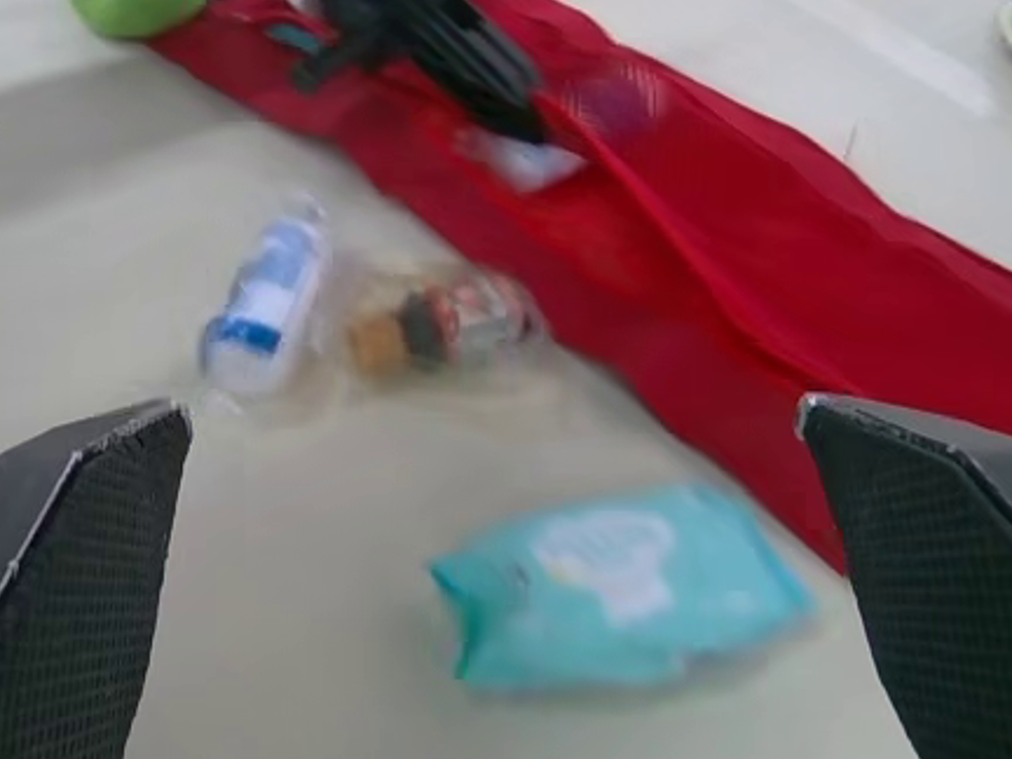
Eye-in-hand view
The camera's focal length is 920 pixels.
Input: The teal packet at pixel (x=636, y=589): how wide (centimeters)? Digits only.
Output: 5.0
